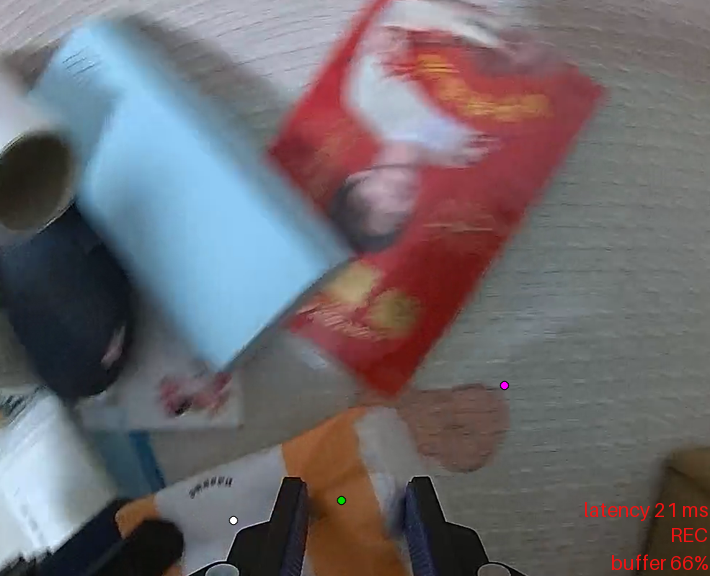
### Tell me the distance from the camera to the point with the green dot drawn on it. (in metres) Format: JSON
{"value_m": 0.110}

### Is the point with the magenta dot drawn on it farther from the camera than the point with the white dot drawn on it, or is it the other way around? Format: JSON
{"value": "point with the magenta dot drawn on it"}

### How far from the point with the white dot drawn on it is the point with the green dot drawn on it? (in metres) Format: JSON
{"value_m": 0.038}

